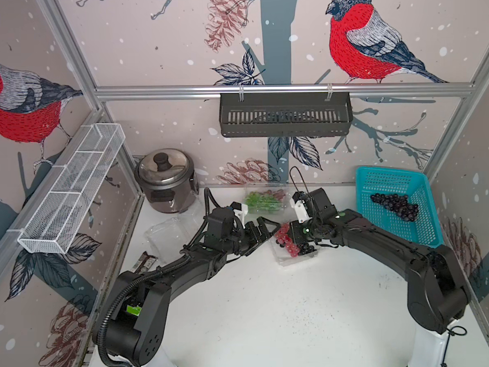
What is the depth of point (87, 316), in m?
0.940
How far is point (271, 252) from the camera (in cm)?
100.1
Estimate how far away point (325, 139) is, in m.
1.129
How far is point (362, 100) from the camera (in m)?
1.006
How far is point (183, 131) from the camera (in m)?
1.100
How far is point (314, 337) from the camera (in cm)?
85.3
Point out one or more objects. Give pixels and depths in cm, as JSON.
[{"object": "black hanging wire basket", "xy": [255, 116], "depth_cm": 108.3}, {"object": "white wire mesh shelf", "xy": [50, 224], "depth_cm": 72.1}, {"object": "dark purple grape bunch", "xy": [400, 204], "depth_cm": 111.7}, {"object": "silver rice cooker", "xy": [167, 179], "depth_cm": 101.8}]
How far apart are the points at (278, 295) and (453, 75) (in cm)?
87.7
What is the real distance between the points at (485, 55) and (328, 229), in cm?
72.8
